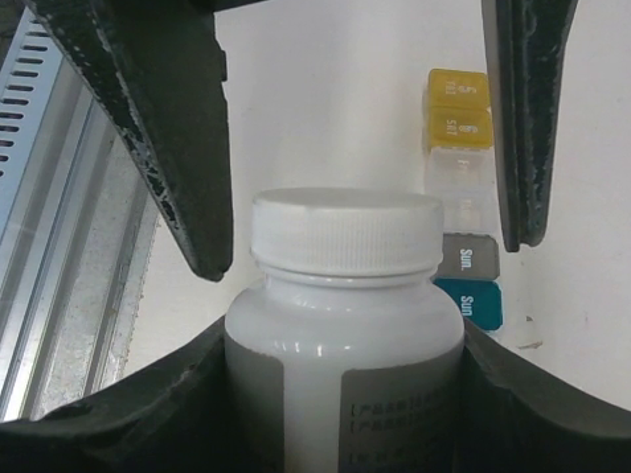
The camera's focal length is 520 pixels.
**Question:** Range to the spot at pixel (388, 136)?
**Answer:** 34.6cm, roughly.

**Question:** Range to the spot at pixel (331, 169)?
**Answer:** 33.7cm, roughly.

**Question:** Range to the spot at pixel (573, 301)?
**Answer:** 30.4cm, roughly.

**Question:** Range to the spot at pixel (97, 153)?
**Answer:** 34.3cm, roughly.

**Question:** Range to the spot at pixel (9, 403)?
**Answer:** 28.6cm, roughly.

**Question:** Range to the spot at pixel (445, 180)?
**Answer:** 31.7cm, roughly.

